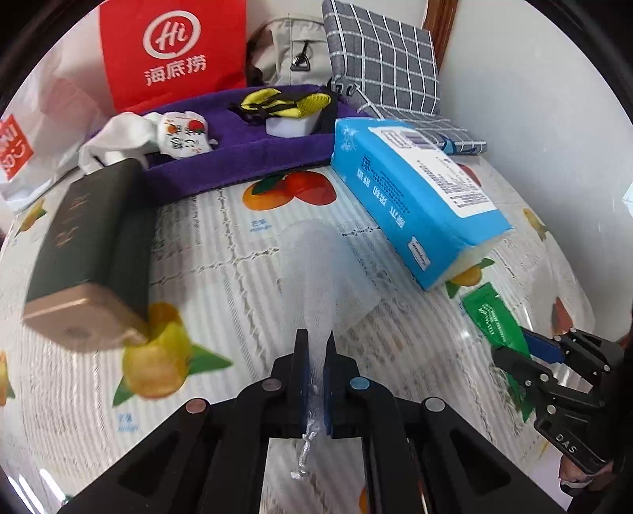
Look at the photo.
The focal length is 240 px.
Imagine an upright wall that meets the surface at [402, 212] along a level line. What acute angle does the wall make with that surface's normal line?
86°
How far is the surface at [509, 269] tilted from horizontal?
0°
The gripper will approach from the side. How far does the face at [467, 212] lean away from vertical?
87°
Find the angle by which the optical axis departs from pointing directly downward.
37°
